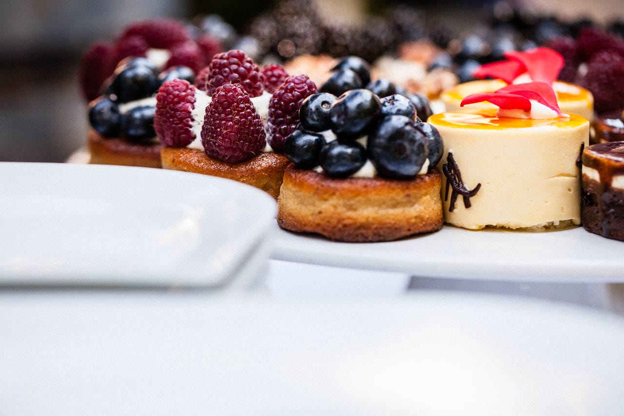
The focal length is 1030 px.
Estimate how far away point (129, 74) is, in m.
0.347
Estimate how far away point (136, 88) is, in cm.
34.7
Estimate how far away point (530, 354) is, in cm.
19.3
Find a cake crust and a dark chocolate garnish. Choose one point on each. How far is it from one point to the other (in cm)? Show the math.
Cake crust: at (359, 206), depth ≈ 28.1 cm
Dark chocolate garnish: at (456, 184), depth ≈ 29.7 cm
Difference in the image plane ≈ 2.9 cm
Depth difference = 29.7 - 28.1 = 1.6 cm
Total distance = √(difference in the image plane² + depth difference²) = √(2.9² + 1.6²) = 3.3 cm
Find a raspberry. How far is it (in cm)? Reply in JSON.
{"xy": [232, 126], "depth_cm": 29.2}
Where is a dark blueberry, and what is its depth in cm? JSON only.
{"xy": [398, 147], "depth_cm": 27.5}
